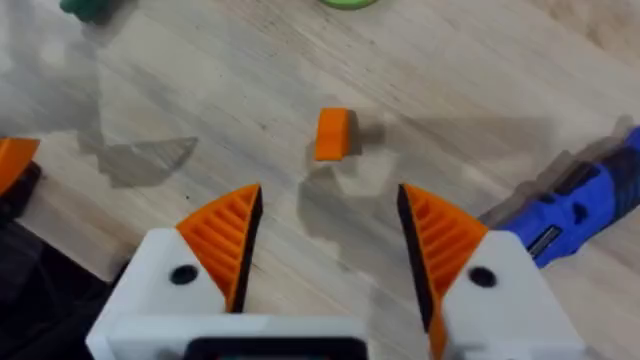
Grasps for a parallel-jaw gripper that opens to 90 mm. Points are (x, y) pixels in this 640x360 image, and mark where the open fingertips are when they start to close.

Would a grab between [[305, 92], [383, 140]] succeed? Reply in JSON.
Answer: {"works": false, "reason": "slips"}

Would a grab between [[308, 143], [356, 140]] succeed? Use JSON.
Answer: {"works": true}

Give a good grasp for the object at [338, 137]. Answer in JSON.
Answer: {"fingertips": [[306, 132], [358, 131]]}

